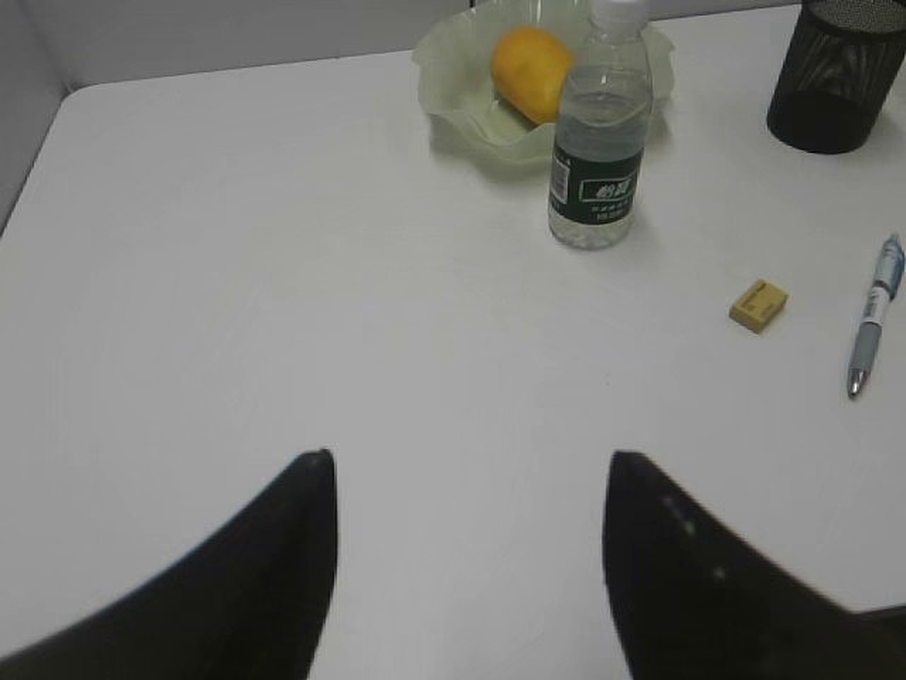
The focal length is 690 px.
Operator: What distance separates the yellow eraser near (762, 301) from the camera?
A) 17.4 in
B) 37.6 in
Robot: A) 17.4 in
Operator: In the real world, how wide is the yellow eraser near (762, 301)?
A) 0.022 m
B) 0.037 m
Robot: A) 0.022 m
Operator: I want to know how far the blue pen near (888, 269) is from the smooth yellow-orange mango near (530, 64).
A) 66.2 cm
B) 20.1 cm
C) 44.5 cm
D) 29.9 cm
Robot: D) 29.9 cm
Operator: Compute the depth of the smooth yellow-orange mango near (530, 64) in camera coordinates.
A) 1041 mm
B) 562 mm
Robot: B) 562 mm
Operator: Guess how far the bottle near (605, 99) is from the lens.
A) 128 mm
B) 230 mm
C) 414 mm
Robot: C) 414 mm
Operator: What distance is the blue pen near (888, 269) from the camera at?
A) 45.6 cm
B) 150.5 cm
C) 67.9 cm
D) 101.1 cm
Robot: A) 45.6 cm
